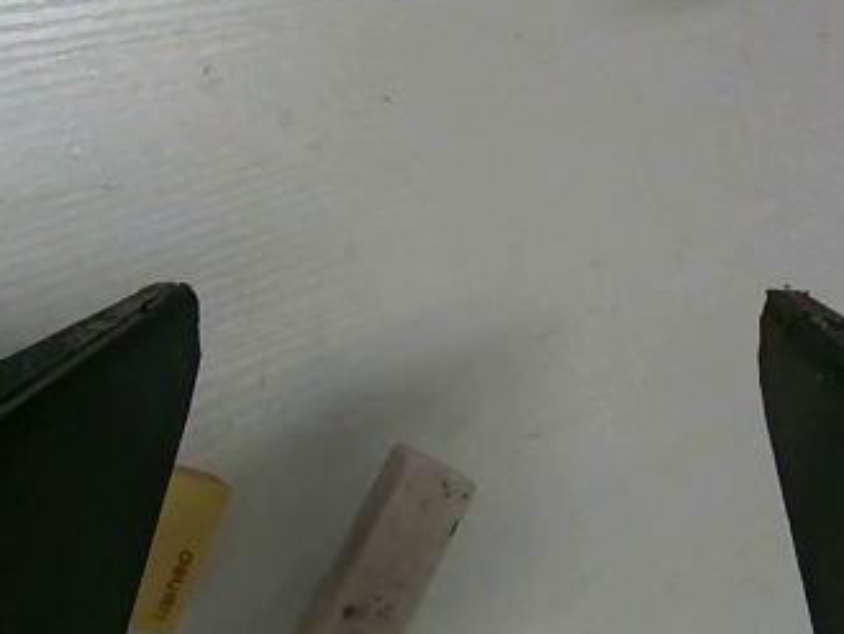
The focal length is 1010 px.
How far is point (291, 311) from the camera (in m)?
0.233
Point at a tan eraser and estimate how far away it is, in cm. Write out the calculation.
Position in the image: (355, 625)
Edge pixels: (341, 550), (424, 591)
Size in pixels = sqrt((424 - 341)**2 + (591 - 550)**2) = 93 px
True size ~ 2.2 cm
Depth = focal length * true size / size in pixels = 1010 * 2.2 / 93 = 23.9 cm
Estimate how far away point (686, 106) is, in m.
0.291
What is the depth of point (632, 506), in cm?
28.6
